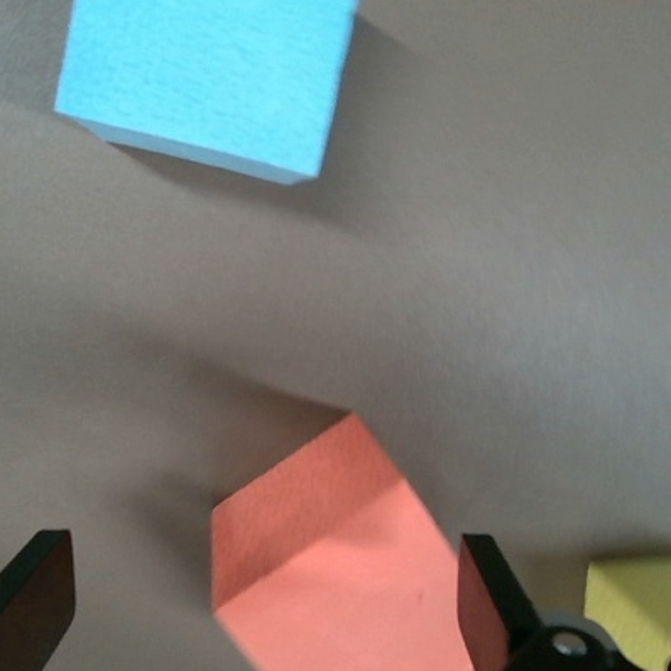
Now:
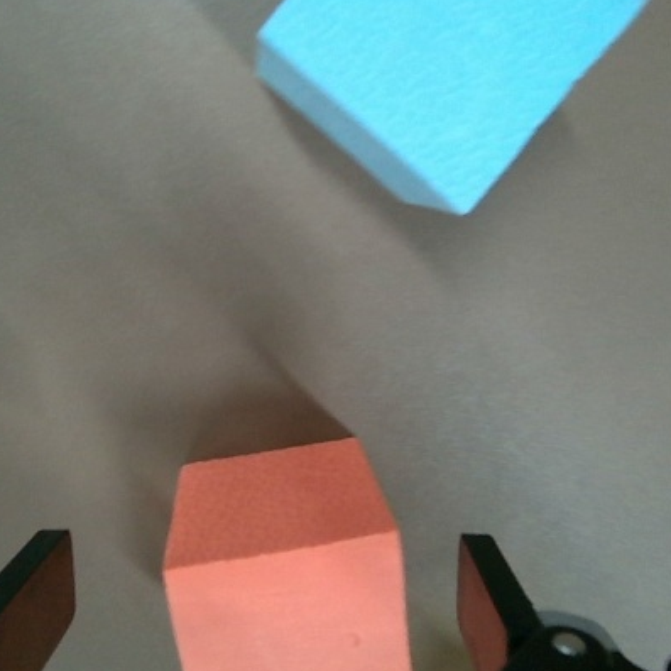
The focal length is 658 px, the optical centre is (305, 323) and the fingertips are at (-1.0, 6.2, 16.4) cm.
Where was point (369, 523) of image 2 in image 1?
[379, 486]
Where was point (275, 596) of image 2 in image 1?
[325, 589]
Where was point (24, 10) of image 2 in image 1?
out of view
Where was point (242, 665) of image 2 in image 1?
[328, 662]
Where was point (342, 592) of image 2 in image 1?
[384, 559]
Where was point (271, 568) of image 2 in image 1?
[310, 567]
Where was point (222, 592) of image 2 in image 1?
[276, 607]
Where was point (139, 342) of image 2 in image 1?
[120, 419]
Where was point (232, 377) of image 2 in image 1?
[217, 411]
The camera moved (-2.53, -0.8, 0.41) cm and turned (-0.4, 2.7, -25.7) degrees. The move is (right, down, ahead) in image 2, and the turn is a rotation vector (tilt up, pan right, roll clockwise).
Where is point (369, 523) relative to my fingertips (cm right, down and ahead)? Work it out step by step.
Same point in image 1: (379, 486)
Lens distortion: small
Without the rotation = (379, 486) rotated by (0.4, -2.7, 25.7) degrees = (272, 490)
Parallax in x = 272 - 369 = -97 px
Pixels from centre = 272 - 305 = -33 px
Depth = (focal length * move right - pixels from centre * move ahead) / parallax = (658 * (-2.53) - (-33) * 0.41) / (-97) = (-1664.74 - (-13.53)) / (-97) = -1651.21 / (-97) = 17.0 cm
Right of the camera = (x - centre x) * depth / focal length = (369 - 305) * 17.0 / 658 = 1.7 cm
Down from the camera = (y - centre y) * depth / focal length = (523 - 323) * 17.0 / 658 = 5.2 cm
From the fingertips = (right, down, depth) - fingertips = (1.7, 5.2, 17.0) - (-1.0, 6.2, 16.4) = (2.7, -1.0, 0.6) cm
Between the fingers? maybe
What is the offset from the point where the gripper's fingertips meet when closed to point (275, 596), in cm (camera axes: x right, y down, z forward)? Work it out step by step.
Same point in image 1: (325, 589)
Lens distortion: small
Without the rotation = (325, 589) rotated by (0.4, -2.7, 25.7) degrees = (179, 560)
Parallax in x = 179 - 275 = -96 px
Pixels from centre = 179 - 305 = -126 px
Depth = (focal length * move right - pixels from centre * move ahead) / parallax = (658 * (-2.53) - (-126) * 0.41) / (-96) = (-1664.74 - (-51.66)) / (-96) = -1613.08 / (-96) = 16.8 cm
Right of the camera = (x - centre x) * depth / focal length = (275 - 305) * 16.8 / 658 = -0.8 cm
Down from the camera = (y - centre y) * depth / focal length = (596 - 323) * 16.8 / 658 = 7.0 cm
From the fingertips = (right, down, depth) - fingertips = (-0.8, 7.0, 16.8) - (-1.0, 6.2, 16.4) = (0.2, 0.8, 0.4) cm
Between the fingers? yes
